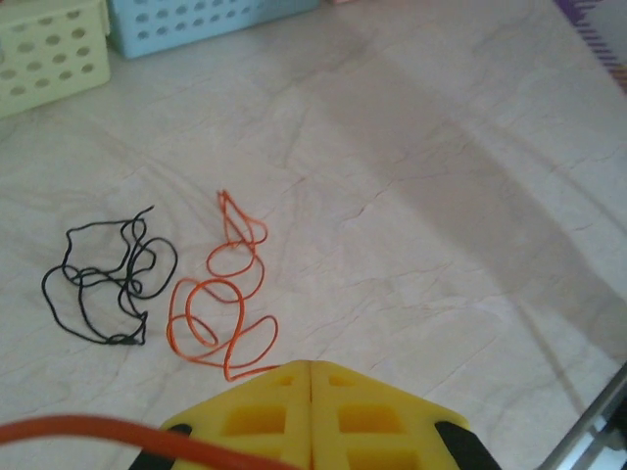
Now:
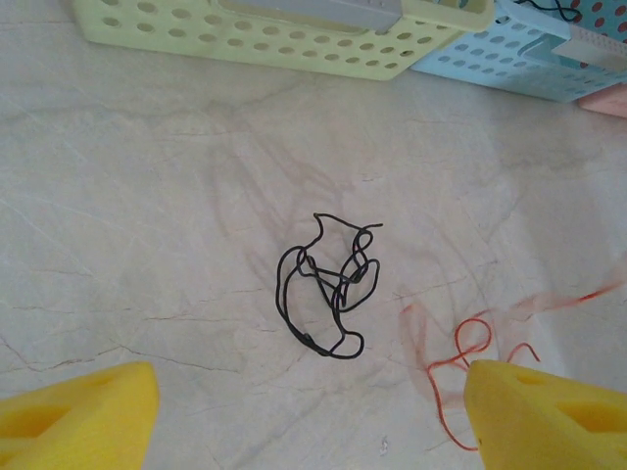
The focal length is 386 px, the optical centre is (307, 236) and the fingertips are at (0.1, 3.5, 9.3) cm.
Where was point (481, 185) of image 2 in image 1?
[256, 121]
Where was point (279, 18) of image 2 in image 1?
out of view
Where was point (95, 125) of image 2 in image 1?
out of view
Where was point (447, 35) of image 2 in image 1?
[94, 18]
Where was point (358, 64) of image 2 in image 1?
[53, 83]
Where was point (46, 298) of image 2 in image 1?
out of view
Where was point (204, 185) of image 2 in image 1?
out of view
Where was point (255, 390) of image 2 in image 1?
[90, 406]
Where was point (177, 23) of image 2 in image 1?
out of view
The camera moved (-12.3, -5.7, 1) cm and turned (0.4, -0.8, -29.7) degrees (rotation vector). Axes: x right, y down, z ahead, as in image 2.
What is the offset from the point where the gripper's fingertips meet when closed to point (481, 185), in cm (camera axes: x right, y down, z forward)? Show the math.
In image 1: (256, 121)
Lens distortion: small
Corrected for the turn = (256, 121) rotated by (-0.4, 0.8, 29.7) degrees = (324, 115)
Disparity in x = 324 - 481 = -157 px
Pixels from centre = 324 - 307 = 17 px
Depth = (focal length × move right - pixels from centre × move ahead) / disparity = (386 × (-12.3) - 17 × 1) / (-157) = (-4747.8 - 17) / (-157) = -4764.8 / (-157) = 30.3 cm
Right of the camera = (x - centre x) × depth / focal length = (481 - 307) × 30.3 / 386 = 13.7 cm
Down from the camera = (y - centre y) × depth / focal length = (185 - 236) × 30.3 / 386 = -4.0 cm
From the fingertips = (right, down, depth) - fingertips = (13.7, -4.0, 30.3) - (0.1, 3.5, 9.3) = (13.6, -7.5, 21.0) cm
Is that point where the fingertips would close? no
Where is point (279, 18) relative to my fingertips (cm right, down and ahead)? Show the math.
In image 1: out of view, so can't triangulate
Depth by eye ≈ 18.2 cm
Right of the camera = (x - centre x) × depth / focal length = (279 - 307) × 18.2 / 386 = -1.3 cm
Down from the camera = (y - centre y) × depth / focal length = (18 - 236) × 18.2 / 386 = -10.3 cm
From the fingertips = (right, down, depth) - fingertips = (-1.3, -10.3, 18.2) - (0.1, 3.5, 9.3) = (-1.4, -13.8, 8.9) cm
Is that point where the fingertips would close? no
